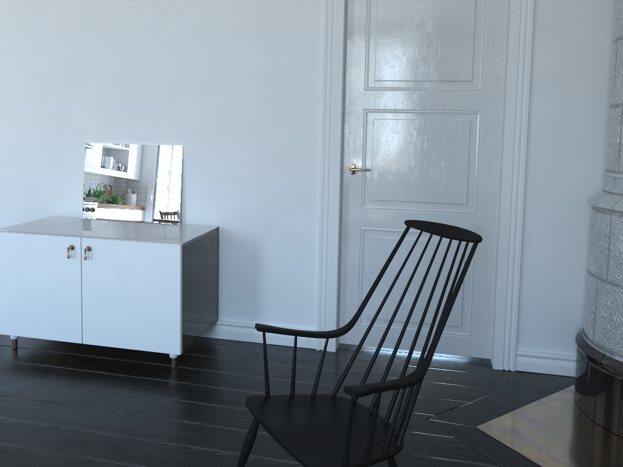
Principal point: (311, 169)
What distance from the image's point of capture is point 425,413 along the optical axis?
260cm

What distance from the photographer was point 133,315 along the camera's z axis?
2.96m

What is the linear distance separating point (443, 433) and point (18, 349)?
250cm

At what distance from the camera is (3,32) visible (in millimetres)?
3648

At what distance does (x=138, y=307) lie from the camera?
2.95 metres

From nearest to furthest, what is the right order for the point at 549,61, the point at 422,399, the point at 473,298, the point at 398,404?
the point at 398,404, the point at 422,399, the point at 549,61, the point at 473,298

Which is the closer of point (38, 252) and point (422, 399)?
point (422, 399)

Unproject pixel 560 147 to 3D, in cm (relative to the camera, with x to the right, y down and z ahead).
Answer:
(138, -12, 297)

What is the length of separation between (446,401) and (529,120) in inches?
61.8

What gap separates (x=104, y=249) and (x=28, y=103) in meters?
1.36

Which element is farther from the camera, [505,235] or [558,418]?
[505,235]

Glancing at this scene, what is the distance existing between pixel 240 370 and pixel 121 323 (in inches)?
28.0

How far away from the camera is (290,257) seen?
3338 mm

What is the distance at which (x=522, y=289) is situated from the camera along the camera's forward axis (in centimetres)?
306

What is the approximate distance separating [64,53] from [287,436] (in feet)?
9.59

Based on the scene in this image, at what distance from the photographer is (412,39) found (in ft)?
10.3

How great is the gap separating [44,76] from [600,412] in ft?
12.4

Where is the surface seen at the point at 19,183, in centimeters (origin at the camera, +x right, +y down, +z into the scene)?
(-202, 9, 371)

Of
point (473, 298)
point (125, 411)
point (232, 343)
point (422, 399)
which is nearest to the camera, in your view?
point (125, 411)

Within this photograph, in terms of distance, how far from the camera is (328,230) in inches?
128

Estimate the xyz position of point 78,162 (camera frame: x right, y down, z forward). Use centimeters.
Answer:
(-157, -5, 360)

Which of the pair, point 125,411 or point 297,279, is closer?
point 125,411

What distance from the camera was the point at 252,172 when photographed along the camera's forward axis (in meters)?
3.35
